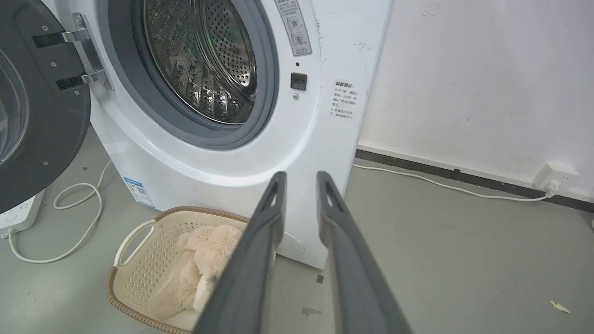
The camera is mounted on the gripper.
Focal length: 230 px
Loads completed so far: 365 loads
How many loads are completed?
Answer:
So far, 365 loads have been completed.
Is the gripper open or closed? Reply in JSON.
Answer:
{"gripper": "open"}
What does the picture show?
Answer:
A gripper points toward an open white front-loading washing machine, with a basket holding a fluffy beige item on the grey floor in front of it.
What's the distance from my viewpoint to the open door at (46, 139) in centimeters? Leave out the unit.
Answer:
40.5
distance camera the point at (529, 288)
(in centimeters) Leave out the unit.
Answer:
56.6
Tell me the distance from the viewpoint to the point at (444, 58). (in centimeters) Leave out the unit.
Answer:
66.0
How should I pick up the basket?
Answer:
Lift it gently by its handles and keep it level so the contents don't fall out.
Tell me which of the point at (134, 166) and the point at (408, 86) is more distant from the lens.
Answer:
point at (408, 86)
